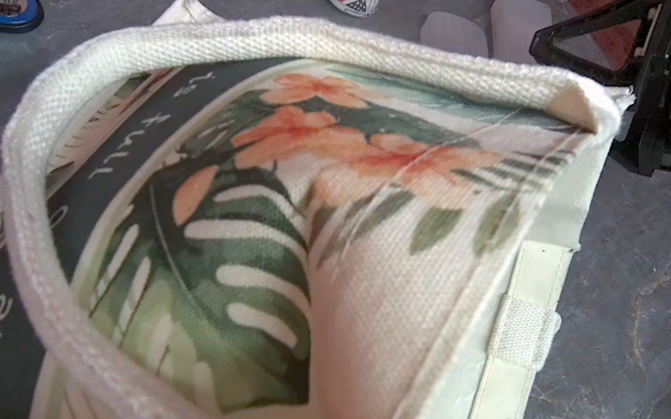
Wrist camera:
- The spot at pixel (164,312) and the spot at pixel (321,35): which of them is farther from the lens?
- The spot at pixel (321,35)
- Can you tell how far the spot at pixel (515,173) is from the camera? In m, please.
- 0.118 m
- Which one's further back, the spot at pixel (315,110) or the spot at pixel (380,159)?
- The spot at pixel (315,110)
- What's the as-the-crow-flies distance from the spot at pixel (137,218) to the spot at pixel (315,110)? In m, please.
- 0.057 m
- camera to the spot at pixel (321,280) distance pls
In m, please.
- 0.104 m
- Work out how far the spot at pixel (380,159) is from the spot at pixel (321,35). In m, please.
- 0.070 m
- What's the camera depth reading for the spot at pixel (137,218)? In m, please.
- 0.127 m
